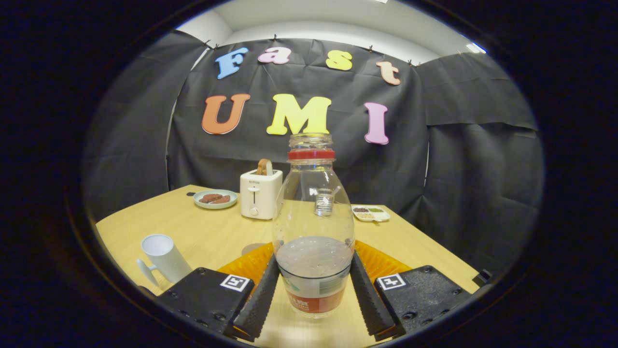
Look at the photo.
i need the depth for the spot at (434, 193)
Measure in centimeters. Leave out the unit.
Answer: 79.9
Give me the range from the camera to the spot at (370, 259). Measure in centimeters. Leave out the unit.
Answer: 9.9
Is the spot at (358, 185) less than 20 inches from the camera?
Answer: No
